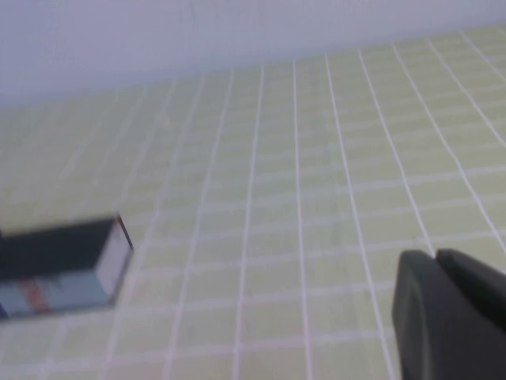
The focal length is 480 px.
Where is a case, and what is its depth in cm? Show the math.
Location: (59, 261)
Edges: (59, 227), (70, 310)
Apparent size = √((70 − 59)² + (310 − 227)²) = 84 px
Real size ≈ 7.5 cm
Depth = focal length × real size / apparent size = 480 × 7.5 / 84 = 42.9 cm
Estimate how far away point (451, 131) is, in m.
0.513
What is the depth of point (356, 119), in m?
0.579
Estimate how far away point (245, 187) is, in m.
0.503
